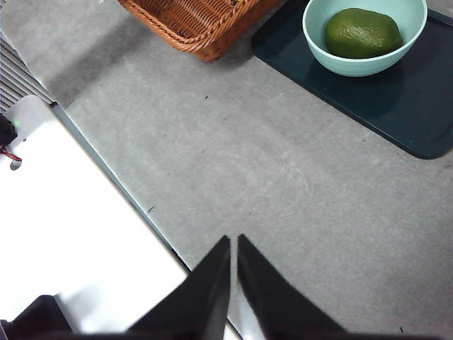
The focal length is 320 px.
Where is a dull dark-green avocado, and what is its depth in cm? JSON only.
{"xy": [362, 32], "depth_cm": 32.4}
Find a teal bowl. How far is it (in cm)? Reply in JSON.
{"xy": [364, 64], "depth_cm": 31.2}
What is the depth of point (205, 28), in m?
0.448
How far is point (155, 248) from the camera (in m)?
0.348
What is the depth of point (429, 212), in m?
0.297
